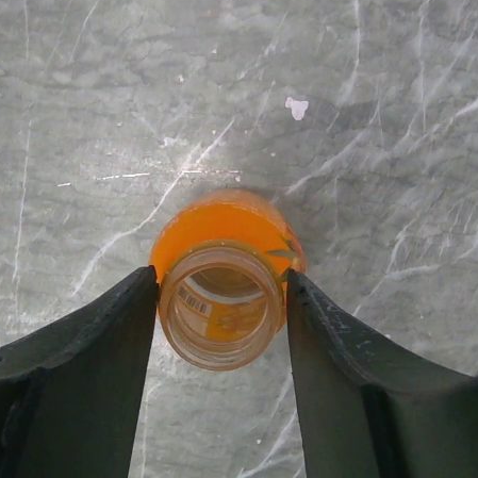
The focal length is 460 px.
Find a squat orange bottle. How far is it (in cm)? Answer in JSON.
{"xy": [227, 248], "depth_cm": 14.0}
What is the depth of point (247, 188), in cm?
24.9
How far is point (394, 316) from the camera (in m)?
0.257
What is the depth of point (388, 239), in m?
0.251
